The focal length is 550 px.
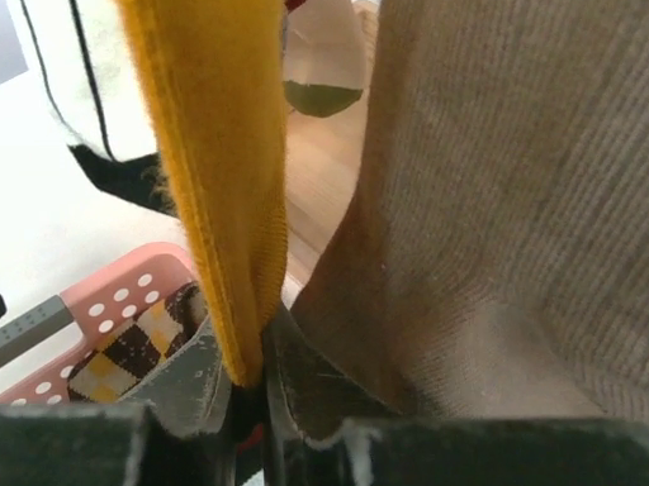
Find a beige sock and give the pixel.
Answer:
(577, 191)

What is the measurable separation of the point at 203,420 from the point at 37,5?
11.4 centimetres

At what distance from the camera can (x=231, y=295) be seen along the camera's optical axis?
8.3 centimetres

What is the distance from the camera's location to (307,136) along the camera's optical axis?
0.454 m

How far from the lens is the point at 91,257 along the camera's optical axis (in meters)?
0.373

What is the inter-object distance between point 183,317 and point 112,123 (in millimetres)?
128

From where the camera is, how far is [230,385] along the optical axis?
0.087m

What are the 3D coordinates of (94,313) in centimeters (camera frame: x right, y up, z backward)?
(-12.0, -3.7, -27.2)

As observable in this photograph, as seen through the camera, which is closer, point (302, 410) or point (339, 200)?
point (302, 410)

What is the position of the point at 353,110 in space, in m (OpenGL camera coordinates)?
(0.023, 0.114, -0.476)

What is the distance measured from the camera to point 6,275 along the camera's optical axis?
36.1 centimetres

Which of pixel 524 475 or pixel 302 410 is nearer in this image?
pixel 524 475

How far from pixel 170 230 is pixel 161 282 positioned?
0.103 m

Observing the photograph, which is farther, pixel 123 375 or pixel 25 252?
pixel 25 252

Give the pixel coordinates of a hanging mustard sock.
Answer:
[216, 128]

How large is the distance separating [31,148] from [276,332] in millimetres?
422

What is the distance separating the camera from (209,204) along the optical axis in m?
0.071

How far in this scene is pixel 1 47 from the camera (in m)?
0.539

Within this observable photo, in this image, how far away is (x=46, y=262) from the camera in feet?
1.211
